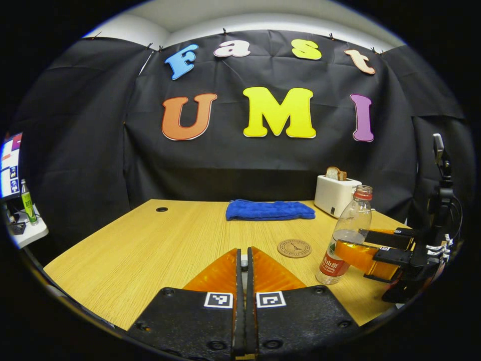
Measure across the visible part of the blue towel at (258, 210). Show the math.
True size ≈ 33.0 cm
Edges: (226, 210), (313, 210)
Size in pixels = 313 - 226 = 87 px
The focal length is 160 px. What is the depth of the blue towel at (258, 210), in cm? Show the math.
Distance from the camera = focal length * true size / size in pixels = 160 * 33.0 / 87 = 60.7 cm
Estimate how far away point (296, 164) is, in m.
0.695
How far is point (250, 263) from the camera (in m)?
0.116
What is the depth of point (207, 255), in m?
0.328
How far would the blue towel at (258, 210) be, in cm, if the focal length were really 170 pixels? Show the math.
Distance from the camera = focal length * true size / size in pixels = 170 * 33.0 / 87 = 64.5 cm
